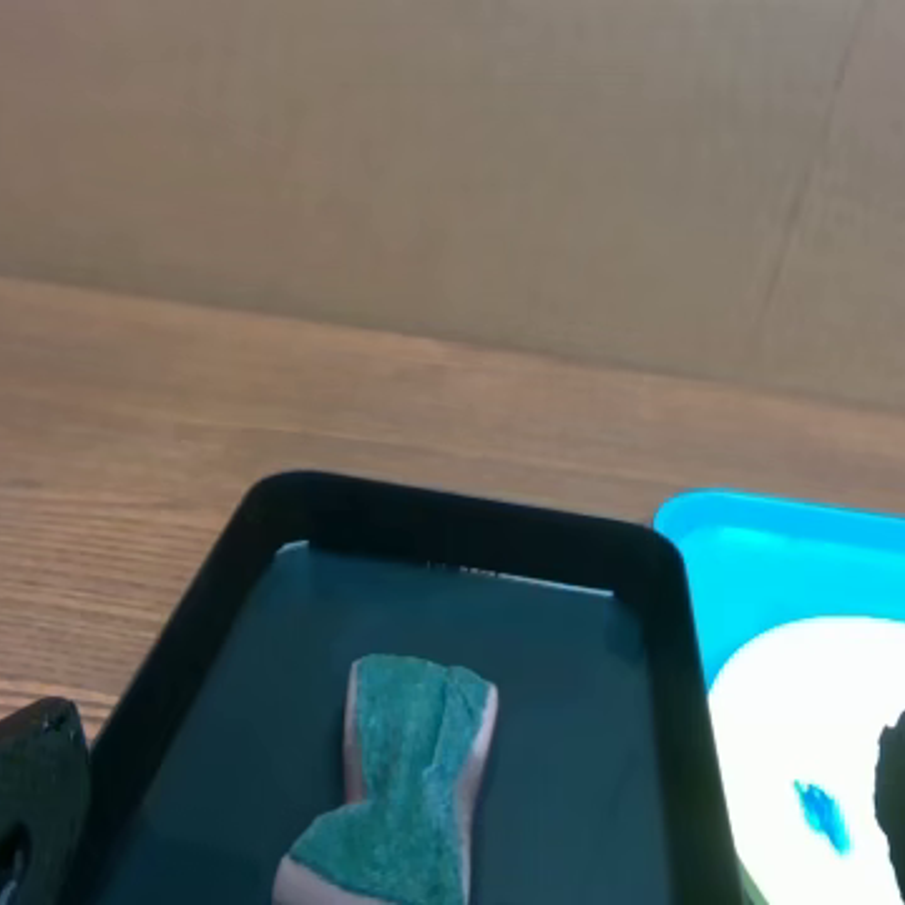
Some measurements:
* **the sponge at x=385, y=850 up/down from approach axis (gripper frame):** 130 mm down.
* **the black tray at x=358, y=566 left/right of gripper:** Left.
* **the sponge at x=385, y=850 L-R distance from jaws:** 28 mm left.
* **fingertip plane to the sponge at x=385, y=850:** 86 mm.
* **the black tray at x=358, y=566 offset from fingertips along pointing direction:** 239 mm.
